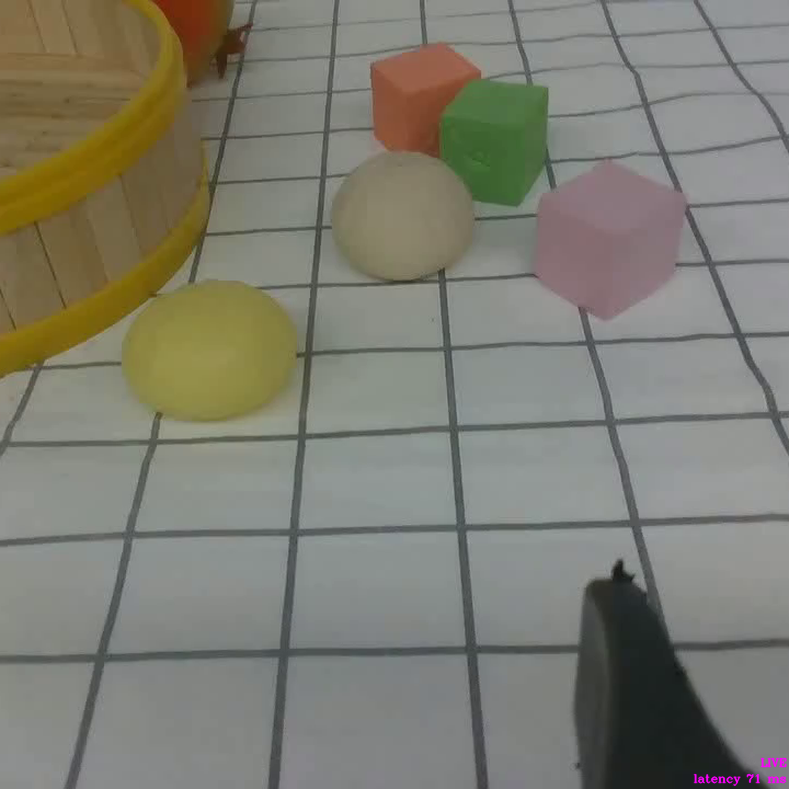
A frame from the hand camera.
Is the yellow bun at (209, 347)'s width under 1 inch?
no

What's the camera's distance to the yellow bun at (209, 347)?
about 12.4 inches

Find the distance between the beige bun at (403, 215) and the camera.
about 14.3 inches

